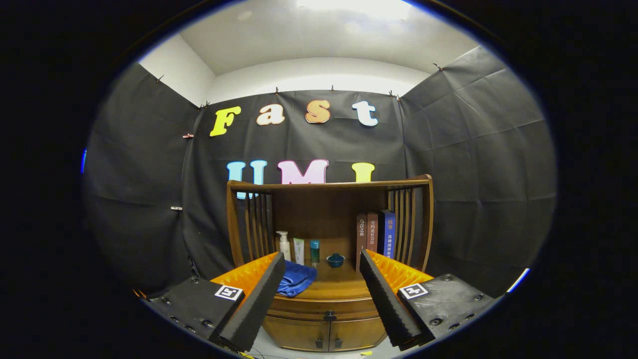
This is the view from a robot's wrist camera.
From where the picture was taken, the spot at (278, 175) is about 41.2 in away.
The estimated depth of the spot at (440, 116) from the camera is 29.9 in.
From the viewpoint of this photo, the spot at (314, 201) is 28.6 in away.
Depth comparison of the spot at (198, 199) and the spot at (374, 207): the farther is the spot at (198, 199).
